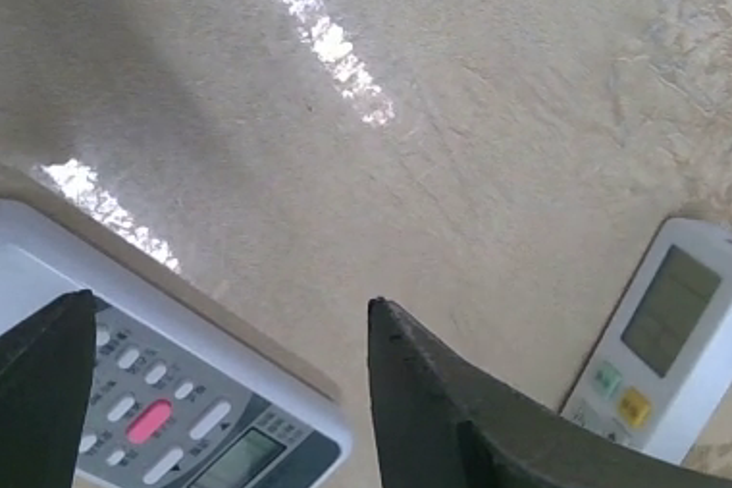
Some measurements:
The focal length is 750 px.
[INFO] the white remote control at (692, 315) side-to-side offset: 138 millimetres right
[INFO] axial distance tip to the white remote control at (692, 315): 41 millimetres
